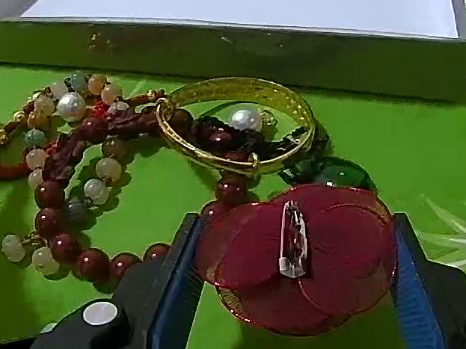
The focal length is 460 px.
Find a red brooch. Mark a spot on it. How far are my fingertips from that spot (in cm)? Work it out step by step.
Where the fingertips would meet: pixel (298, 241), depth ~ 12.9 cm
Red brooch: pixel (299, 256), depth ~ 9.9 cm
Ahead = object depth - fingertip depth = 9.9 - 12.9 = -3.0 cm
Right of the fingertips ~ 0.0 cm
Down from the fingertips ~ -0.5 cm
Distance = sqrt(ahead**2 + right**2 + down**2) = sqrt((-3.0)**2 + 0.0**2 + (-0.5)**2) = 3.0 cm
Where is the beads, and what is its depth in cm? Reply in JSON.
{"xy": [82, 189], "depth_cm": 16.7}
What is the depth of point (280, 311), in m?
0.095
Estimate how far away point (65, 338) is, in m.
0.064
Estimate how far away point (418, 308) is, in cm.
8.2
